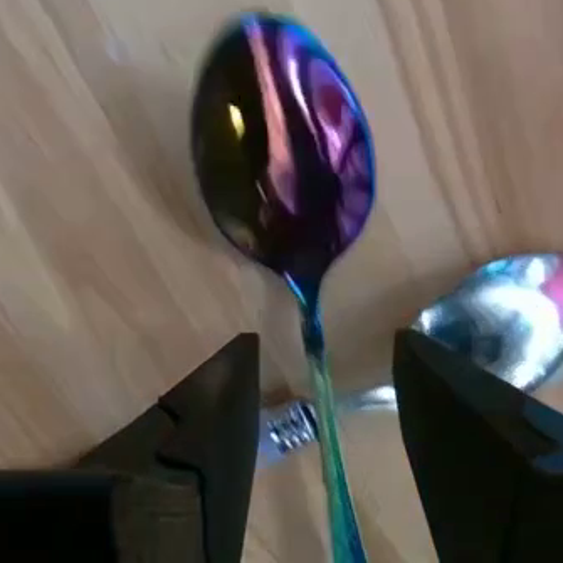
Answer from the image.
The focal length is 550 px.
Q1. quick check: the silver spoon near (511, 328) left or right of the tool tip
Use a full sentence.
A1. The silver spoon near (511, 328) lies to the gripper's right.

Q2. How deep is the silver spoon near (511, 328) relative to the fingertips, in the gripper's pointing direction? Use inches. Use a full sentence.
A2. In the pointing direction, the distance still to close between the jaws and the silver spoon near (511, 328) is 0.5 in.

